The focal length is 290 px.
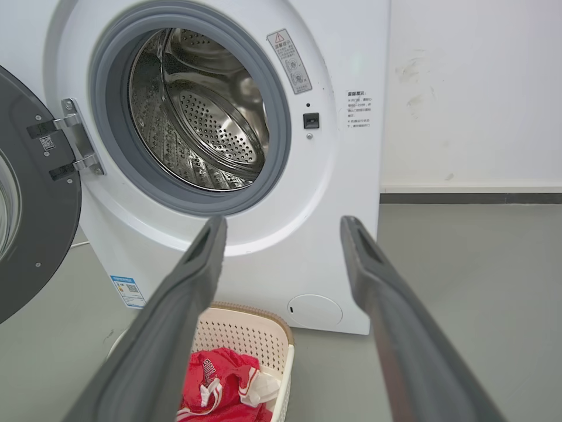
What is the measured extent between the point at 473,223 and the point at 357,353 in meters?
0.627

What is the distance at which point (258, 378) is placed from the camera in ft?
1.717

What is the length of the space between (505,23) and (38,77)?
1091 millimetres

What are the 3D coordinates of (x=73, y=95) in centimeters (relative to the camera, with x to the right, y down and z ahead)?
(-35.2, -19.5, 47.3)

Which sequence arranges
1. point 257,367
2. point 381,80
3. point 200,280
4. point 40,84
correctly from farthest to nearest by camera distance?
point 257,367 > point 40,84 > point 381,80 > point 200,280

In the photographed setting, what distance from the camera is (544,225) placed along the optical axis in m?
0.892

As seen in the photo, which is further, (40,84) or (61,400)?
(61,400)

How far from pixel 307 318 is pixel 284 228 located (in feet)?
0.755

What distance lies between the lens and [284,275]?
56.6 cm

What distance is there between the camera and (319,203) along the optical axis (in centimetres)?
46.0

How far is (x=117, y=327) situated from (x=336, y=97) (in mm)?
770

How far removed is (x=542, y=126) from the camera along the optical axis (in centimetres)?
86.7

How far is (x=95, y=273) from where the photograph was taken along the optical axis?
3.122 ft

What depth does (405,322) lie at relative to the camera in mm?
69

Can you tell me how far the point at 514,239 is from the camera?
85.9cm

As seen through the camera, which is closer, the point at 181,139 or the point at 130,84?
the point at 130,84

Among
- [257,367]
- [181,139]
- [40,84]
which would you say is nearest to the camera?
[40,84]

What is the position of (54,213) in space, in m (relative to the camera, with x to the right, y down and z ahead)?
(-0.389, 0.003, 0.482)

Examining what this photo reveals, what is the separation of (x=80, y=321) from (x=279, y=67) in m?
0.844

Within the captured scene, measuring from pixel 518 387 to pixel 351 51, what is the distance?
65.7 centimetres

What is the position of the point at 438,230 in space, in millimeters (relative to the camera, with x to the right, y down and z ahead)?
(513, 61, 941)

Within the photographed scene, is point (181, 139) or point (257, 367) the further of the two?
point (181, 139)

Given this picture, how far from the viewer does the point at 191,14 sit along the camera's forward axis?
1.207 feet
